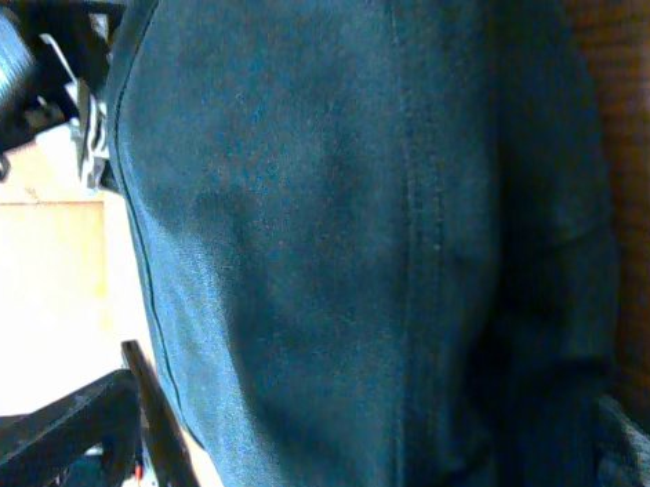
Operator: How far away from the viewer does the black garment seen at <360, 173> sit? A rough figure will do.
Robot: Approx. 3 inches.
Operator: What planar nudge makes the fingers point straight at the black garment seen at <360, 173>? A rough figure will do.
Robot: Right: 0 inches / up: 2 inches.
